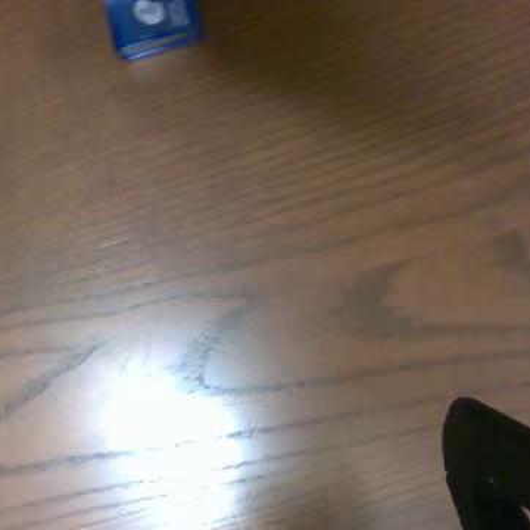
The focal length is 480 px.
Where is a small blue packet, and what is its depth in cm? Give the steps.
Pixel: (156, 24)
Edge pixels: (112, 30), (200, 30)
Size in the image = 200 - 112 = 88 px
Actual size ≈ 3.8 cm
Depth = focal length * actual size / size in the image = 480 * 3.8 / 88 = 20.7 cm
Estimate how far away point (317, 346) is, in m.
0.24
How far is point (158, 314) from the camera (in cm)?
24.4
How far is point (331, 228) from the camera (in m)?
0.23
